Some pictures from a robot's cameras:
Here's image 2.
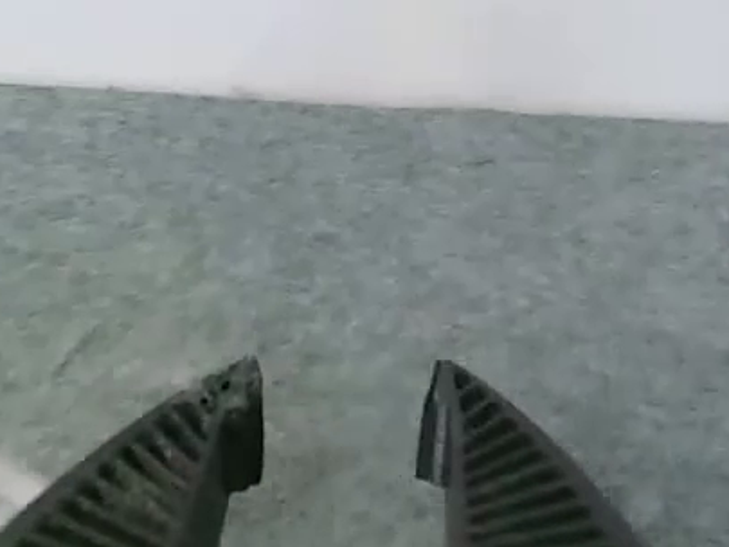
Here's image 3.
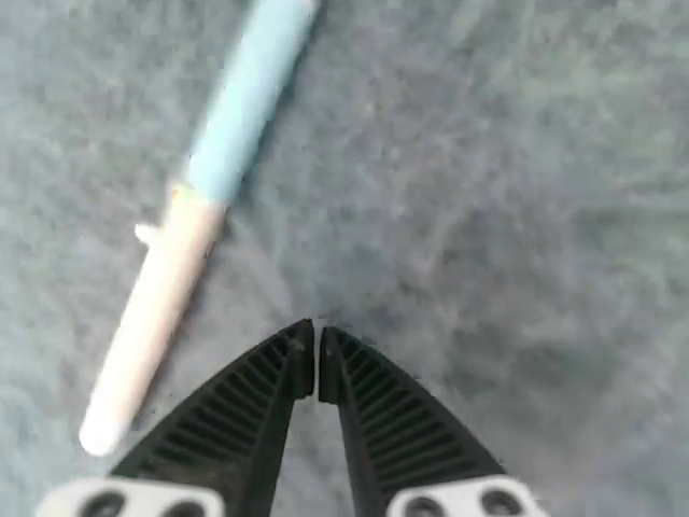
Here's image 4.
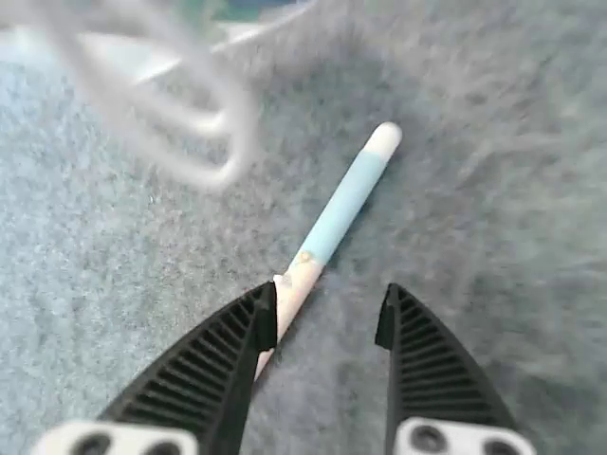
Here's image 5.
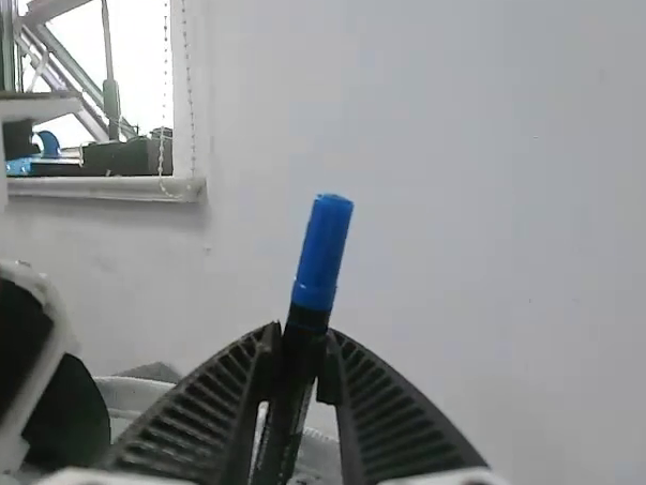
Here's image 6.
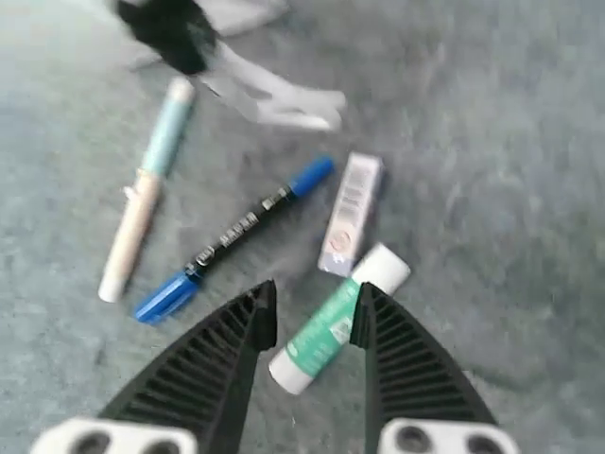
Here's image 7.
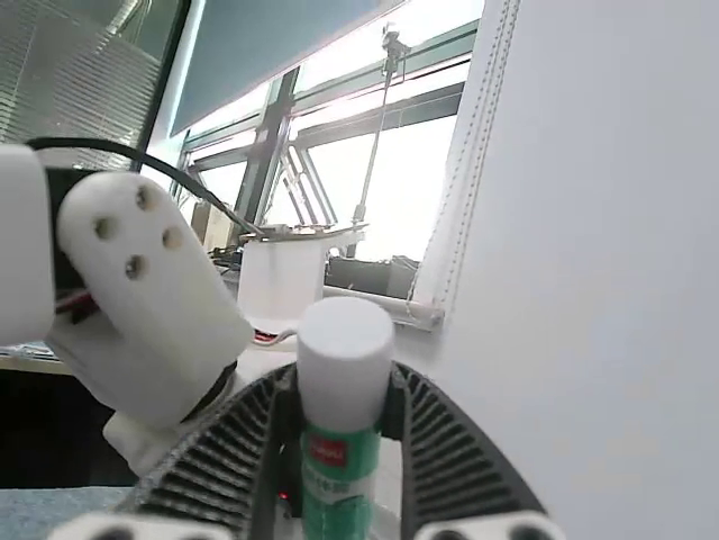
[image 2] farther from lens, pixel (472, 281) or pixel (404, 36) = pixel (404, 36)
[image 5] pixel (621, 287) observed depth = 36.3 cm
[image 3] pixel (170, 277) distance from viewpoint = 12.5 cm
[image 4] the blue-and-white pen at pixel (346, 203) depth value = 17.0 cm
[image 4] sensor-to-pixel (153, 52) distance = 25.3 cm
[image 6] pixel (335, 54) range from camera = 25.3 cm
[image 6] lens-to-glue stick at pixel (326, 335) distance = 21.1 cm
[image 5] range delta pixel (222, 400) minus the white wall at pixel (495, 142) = -30.7 cm
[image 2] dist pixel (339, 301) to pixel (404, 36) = 18.4 cm
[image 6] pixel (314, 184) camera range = 23.1 cm
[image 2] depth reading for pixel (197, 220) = 40.7 cm
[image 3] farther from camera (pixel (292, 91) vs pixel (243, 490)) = pixel (292, 91)
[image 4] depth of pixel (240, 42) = 23.1 cm
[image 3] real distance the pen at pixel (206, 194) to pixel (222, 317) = 3.5 cm
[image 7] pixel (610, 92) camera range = 56.3 cm
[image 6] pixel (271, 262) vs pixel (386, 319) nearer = pixel (386, 319)
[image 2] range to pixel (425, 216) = 40.2 cm
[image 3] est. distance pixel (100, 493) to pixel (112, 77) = 10.1 cm
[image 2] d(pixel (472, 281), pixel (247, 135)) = 15.5 cm
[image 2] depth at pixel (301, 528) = 30.2 cm
